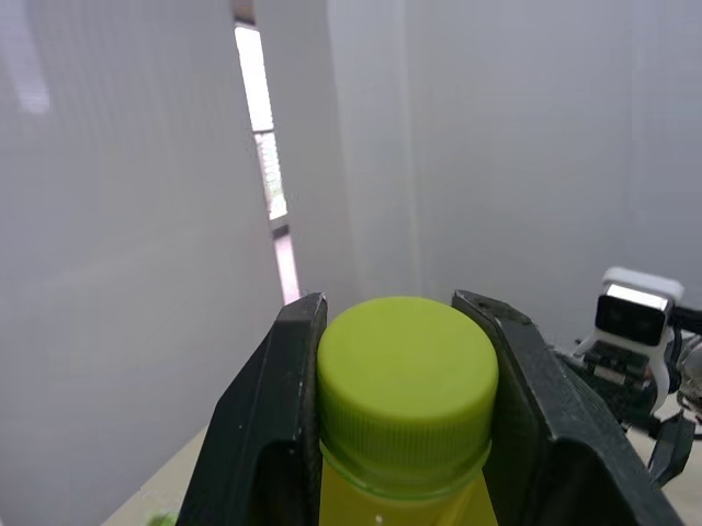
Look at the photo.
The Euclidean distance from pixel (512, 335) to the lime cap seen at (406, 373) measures 2.0 centimeters.
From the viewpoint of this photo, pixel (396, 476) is 6.7 centimeters away.
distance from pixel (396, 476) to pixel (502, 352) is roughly 2.7 centimeters
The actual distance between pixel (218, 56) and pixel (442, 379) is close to 96.4 centimeters.
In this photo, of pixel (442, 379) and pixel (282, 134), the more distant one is pixel (282, 134).
